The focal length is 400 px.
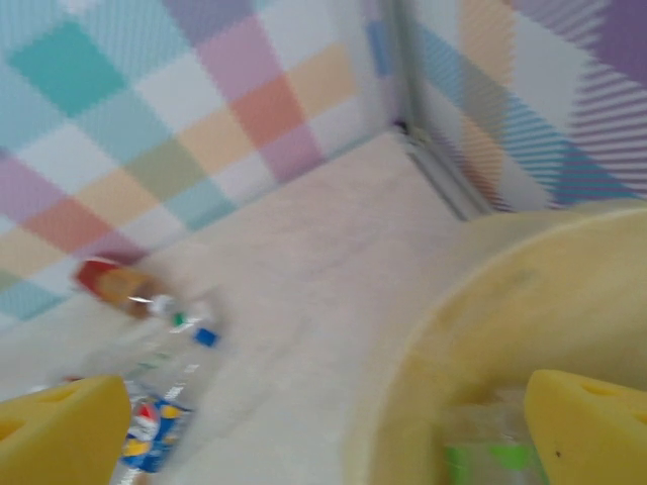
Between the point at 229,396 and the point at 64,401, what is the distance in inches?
18.58

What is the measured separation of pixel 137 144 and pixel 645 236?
0.55 m

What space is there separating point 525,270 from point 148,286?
53.1 centimetres

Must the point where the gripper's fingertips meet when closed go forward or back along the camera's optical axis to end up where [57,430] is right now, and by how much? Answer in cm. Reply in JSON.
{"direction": "back", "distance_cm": 2.3}

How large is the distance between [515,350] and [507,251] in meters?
0.13

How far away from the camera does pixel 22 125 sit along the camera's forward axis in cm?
47.0

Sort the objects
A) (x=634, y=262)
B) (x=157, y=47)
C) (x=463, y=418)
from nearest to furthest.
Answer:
(x=634, y=262) → (x=463, y=418) → (x=157, y=47)

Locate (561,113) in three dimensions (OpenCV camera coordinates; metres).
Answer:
(0.215, -0.115, 0.348)

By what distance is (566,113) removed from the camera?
34.3 centimetres

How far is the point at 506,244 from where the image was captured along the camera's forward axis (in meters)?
0.19

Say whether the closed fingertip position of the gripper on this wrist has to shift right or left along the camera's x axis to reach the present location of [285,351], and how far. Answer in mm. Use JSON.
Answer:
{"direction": "left", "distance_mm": 45}

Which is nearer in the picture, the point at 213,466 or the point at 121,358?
the point at 213,466

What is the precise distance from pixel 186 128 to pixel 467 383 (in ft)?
1.55

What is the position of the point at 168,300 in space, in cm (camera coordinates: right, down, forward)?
(-21.9, 8.3, 57.6)

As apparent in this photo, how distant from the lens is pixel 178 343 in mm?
557

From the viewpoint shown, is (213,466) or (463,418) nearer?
(463,418)

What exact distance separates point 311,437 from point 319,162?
0.43 meters

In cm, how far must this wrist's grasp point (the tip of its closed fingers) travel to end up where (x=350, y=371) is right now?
40.6

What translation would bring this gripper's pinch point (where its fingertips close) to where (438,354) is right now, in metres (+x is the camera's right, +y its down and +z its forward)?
(0.061, 0.023, 0.114)

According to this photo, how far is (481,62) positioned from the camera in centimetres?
42.6

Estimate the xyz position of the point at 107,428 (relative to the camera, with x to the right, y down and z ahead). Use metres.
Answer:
(-0.046, 0.040, 0.085)

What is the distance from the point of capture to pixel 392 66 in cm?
58.7

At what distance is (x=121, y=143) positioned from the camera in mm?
532

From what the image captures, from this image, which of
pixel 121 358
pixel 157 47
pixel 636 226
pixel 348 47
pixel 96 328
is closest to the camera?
pixel 636 226

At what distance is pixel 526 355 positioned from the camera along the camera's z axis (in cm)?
28.6

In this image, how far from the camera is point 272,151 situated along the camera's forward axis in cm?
63.2

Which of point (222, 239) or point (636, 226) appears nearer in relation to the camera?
point (636, 226)
